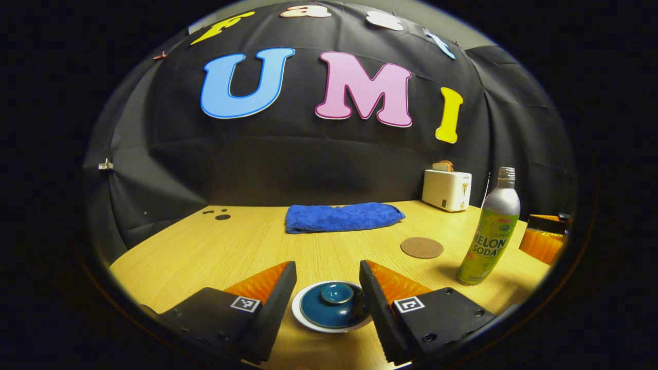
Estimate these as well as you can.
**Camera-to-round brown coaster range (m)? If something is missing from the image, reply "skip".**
0.280

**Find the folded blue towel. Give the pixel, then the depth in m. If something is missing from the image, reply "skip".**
(342, 216), 0.442 m

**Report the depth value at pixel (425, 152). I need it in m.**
0.584

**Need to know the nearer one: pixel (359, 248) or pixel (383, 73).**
pixel (359, 248)

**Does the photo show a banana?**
No.

